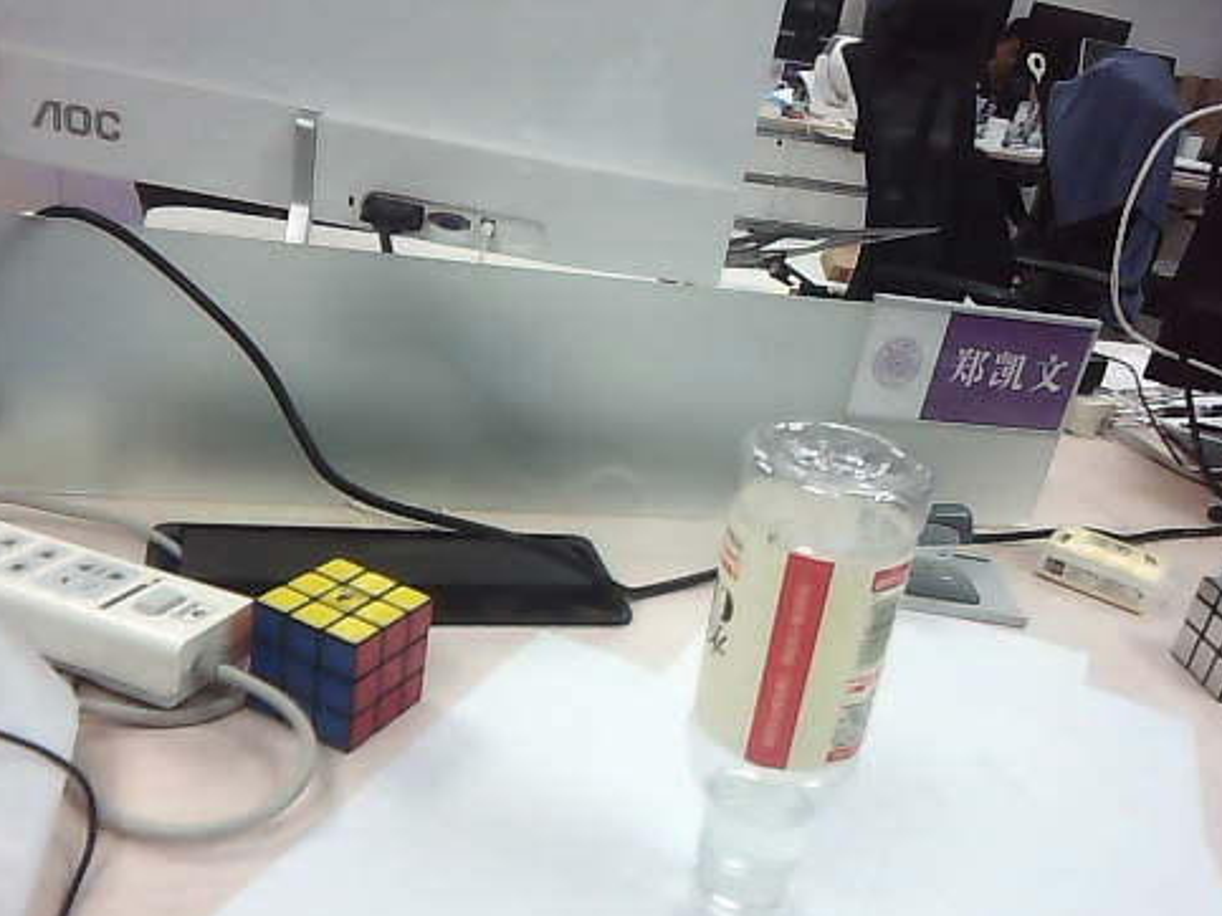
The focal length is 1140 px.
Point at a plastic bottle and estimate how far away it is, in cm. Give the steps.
Location: (826, 522)
Endpoints: (704, 660), (868, 705)
Span in the image = sqrt((868 - 704)^2 + (705 - 660)^2) = 170 px
True span ≈ 5.8 cm
Distance = focal length * true span / span in the image = 1140 * 5.8 / 170 = 38.9 cm
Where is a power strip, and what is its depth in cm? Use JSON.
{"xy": [145, 631], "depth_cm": 49.9}
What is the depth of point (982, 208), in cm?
232.7
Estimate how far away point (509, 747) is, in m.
0.538
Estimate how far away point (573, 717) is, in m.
0.571
